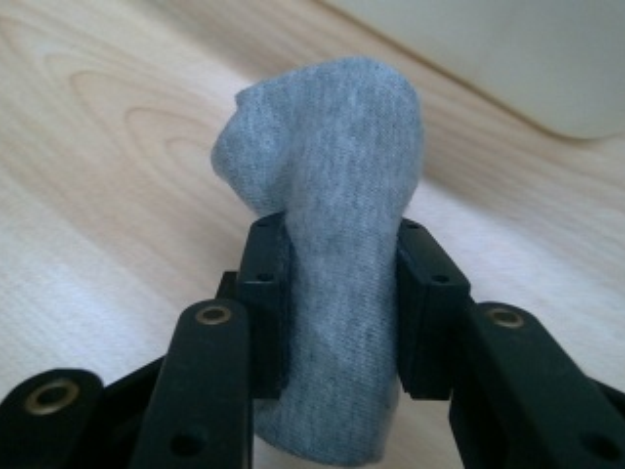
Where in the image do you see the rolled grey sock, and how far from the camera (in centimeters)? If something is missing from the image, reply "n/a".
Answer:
(329, 196), 8.3 cm
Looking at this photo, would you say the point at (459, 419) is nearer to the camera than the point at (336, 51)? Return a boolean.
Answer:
True
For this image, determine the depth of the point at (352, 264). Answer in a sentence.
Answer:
I'd estimate 8.2 cm.
